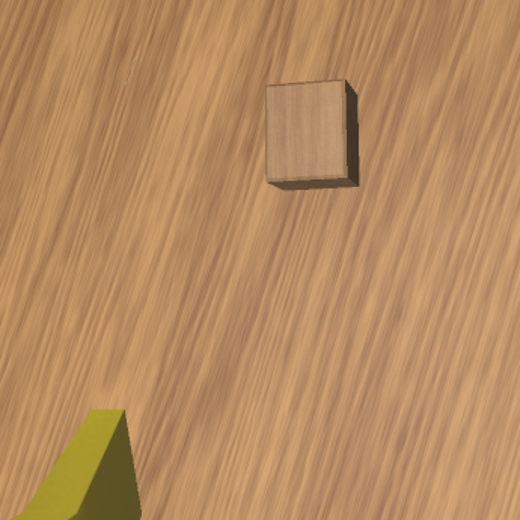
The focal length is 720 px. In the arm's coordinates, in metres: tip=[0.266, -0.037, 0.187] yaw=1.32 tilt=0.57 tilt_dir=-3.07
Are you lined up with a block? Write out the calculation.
Block: pixel (312, 134)
Spot straight below the gripper: (437, 376)
Error right in the picture ~ -0.041 m
Error up in the picture ~ 0.084 m
Picture right, in the arm's axes = (cos(yaw), sin(yaw)) = (cos(1.32), sin(1.32)) = (0.248, 0.969)
Picture up, in the arm's axes = (-sin(yaw), cos(yaw)) = (-0.969, 0.248)
Move = error right * picture right + error up * picture up = -0.041 * (0.248, 0.969) + 0.084 * (-0.969, 0.248) = (-0.092, -0.019) m
Goal = tip + move = (0.266, -0.037) + (-0.092, -0.019) = (0.174, -0.056) m
Length of the move = sqrt((-0.092)**2 + (-0.019)**2) = 0.094 m
Lined up (within 0.02 m)? 0.094 >= 0.02, so no
